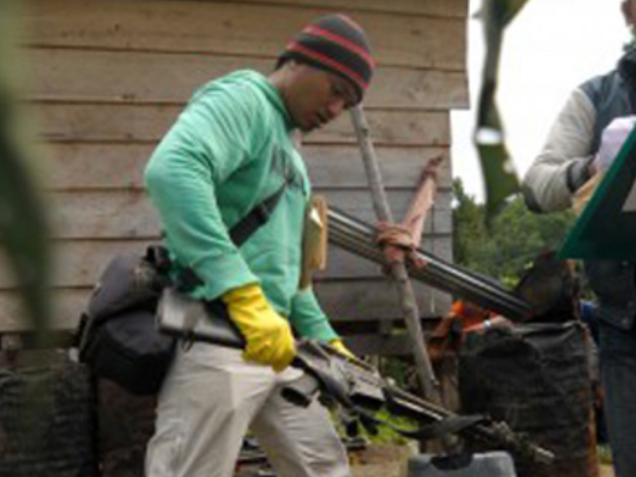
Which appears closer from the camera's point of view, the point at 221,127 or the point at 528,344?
the point at 221,127

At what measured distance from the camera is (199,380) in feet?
8.64

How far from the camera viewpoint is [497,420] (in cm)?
412

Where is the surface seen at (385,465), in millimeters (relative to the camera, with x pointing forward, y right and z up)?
(7252, 535, -1790)

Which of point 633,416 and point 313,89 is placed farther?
point 313,89

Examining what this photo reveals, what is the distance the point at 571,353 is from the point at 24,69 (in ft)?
13.5

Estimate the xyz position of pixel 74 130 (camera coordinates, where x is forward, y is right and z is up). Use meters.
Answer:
(4.37, -1.12, 0.50)

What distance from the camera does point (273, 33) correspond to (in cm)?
465

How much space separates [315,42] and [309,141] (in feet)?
6.24

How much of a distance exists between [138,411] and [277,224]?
1656mm

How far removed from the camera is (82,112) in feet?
14.4

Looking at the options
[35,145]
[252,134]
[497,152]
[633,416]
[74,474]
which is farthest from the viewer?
[74,474]

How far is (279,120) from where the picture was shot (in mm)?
2810

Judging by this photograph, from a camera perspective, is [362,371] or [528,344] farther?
[528,344]

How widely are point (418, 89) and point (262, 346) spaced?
2.61m

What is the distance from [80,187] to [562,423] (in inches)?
96.6

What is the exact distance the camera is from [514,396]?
4101 mm

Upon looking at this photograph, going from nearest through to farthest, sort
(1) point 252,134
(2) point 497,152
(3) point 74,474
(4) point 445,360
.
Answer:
(2) point 497,152
(1) point 252,134
(3) point 74,474
(4) point 445,360

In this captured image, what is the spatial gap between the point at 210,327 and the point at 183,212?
1.02 ft

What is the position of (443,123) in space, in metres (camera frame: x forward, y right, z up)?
(4.83, 0.66, 0.60)

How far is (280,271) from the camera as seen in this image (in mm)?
2817

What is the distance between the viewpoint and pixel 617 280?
7.42 feet

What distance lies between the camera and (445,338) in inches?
196
